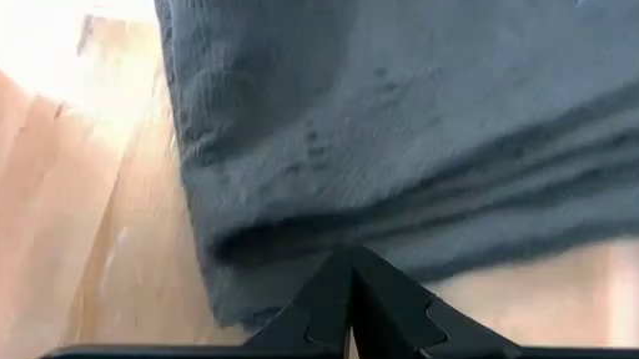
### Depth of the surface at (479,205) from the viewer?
Roughly 131 mm.

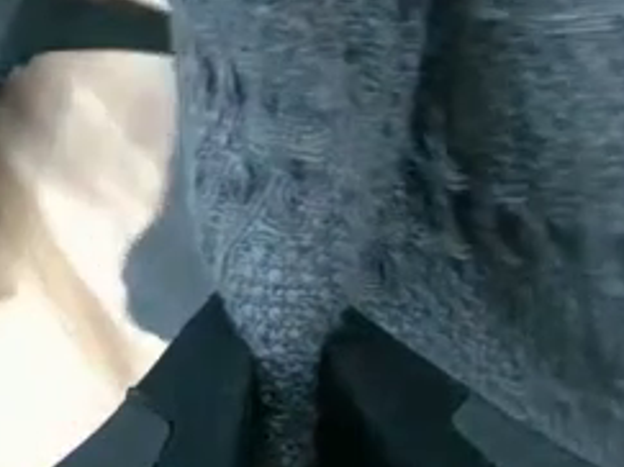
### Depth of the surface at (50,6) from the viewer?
Roughly 212 mm.

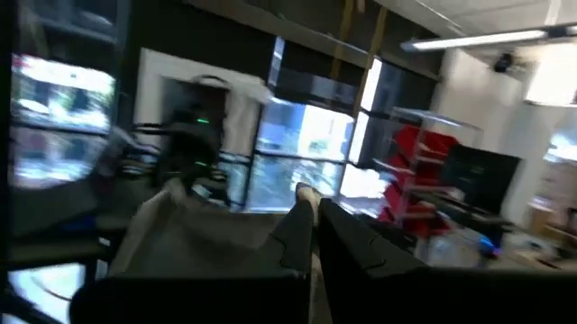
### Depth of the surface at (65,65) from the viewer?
Roughly 2623 mm.

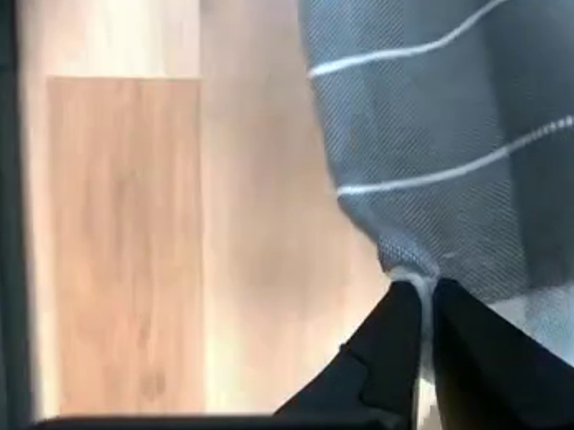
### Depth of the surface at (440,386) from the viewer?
Roughly 88 mm.

